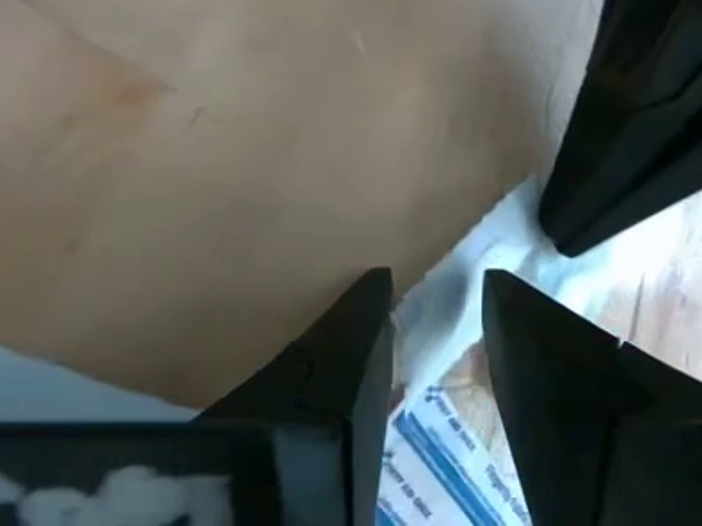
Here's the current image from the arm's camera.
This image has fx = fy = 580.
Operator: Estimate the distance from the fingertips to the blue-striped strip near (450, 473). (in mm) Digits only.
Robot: 30
